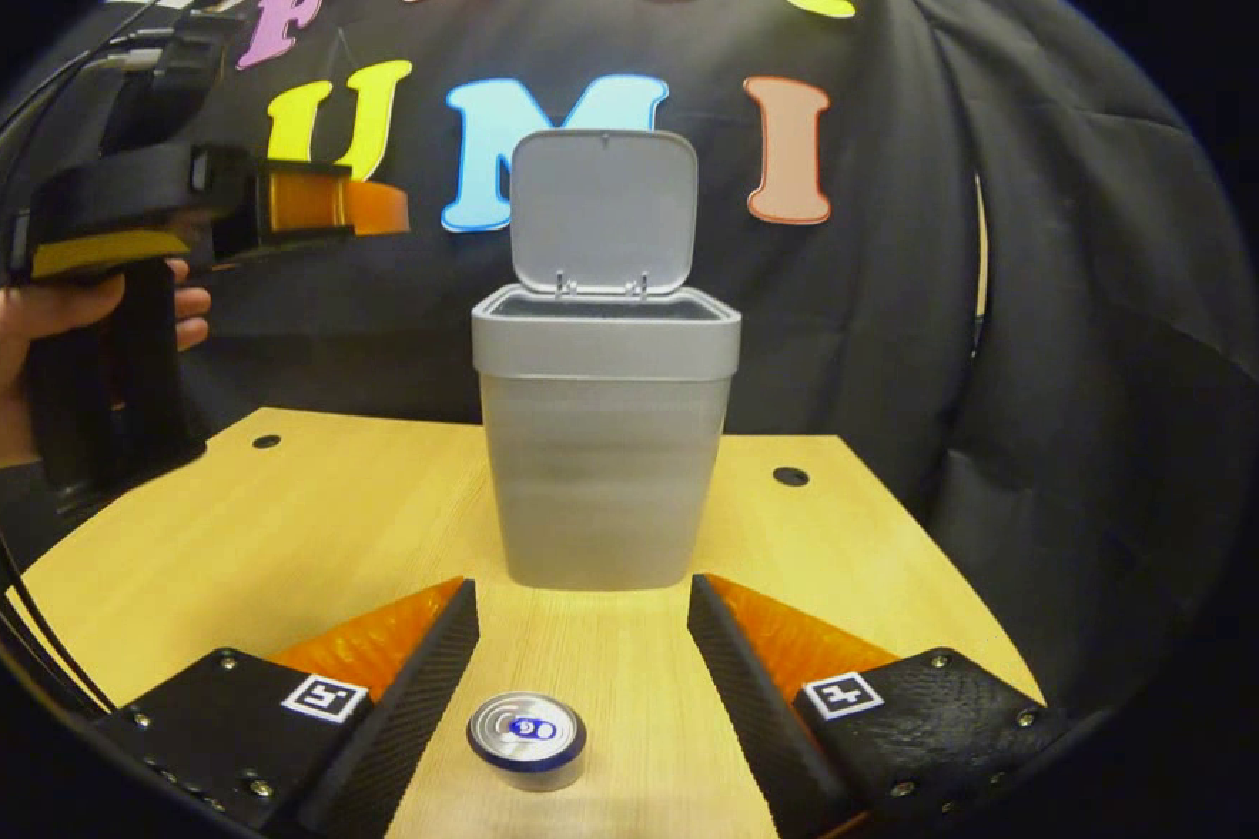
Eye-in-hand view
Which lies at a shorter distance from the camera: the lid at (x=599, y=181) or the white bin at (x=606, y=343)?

white bin

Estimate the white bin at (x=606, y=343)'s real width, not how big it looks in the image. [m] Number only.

0.175

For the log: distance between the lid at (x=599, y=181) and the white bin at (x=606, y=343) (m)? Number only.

0.246

